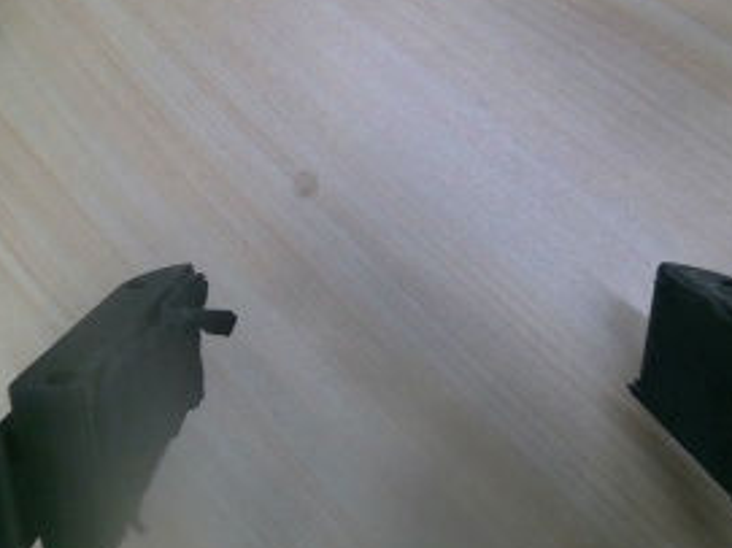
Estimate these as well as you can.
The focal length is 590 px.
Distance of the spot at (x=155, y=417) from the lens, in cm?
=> ~8.1 cm
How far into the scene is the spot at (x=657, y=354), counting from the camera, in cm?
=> ~8.7 cm
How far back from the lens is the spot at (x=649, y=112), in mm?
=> ~120 mm
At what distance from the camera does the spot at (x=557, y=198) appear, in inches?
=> ~4.8 in
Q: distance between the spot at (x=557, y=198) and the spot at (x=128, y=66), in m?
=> ~0.115 m
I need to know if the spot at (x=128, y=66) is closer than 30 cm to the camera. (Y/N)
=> Y
